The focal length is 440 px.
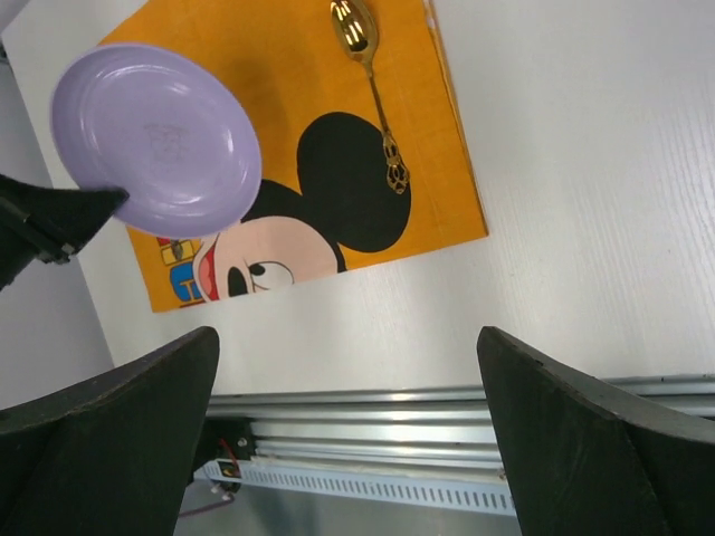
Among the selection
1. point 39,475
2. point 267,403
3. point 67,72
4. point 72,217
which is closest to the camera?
point 39,475

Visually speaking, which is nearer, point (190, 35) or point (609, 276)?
point (609, 276)

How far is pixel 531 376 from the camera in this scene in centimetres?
10.6

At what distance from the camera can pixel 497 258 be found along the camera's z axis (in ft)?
1.42

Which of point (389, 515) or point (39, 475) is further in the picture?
point (389, 515)

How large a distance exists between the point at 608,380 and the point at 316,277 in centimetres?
33.2

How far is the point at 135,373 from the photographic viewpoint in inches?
3.85

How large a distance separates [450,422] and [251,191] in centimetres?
33.9

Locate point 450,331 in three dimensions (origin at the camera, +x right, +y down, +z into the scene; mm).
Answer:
(101, 64, 476)

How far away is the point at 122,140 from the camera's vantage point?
43.4cm

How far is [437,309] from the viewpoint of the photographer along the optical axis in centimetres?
47.9

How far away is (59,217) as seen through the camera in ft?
1.36

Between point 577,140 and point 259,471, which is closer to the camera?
point 577,140

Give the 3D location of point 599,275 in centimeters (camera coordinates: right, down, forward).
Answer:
(21.9, 0.3, 39.2)

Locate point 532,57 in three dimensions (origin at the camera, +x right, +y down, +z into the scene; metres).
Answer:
(0.153, -0.188, 0.379)

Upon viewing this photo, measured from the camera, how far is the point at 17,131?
82.8 cm

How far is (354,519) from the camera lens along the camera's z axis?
1.998 feet

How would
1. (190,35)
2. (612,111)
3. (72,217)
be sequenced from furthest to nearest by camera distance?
(190,35), (72,217), (612,111)

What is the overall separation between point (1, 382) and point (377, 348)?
2.259ft

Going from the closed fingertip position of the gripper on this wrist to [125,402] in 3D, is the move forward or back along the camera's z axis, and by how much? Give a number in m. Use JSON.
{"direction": "back", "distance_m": 0.061}

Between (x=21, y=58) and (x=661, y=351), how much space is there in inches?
40.84

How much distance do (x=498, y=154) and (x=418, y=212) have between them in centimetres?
9.8

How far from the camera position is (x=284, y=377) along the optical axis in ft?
2.03

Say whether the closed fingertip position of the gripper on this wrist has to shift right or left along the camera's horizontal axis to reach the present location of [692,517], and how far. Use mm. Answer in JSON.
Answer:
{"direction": "right", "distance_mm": 50}

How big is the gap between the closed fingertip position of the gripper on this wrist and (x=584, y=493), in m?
0.09

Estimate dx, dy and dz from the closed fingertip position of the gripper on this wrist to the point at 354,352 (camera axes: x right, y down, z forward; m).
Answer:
(0.000, 0.080, 0.398)
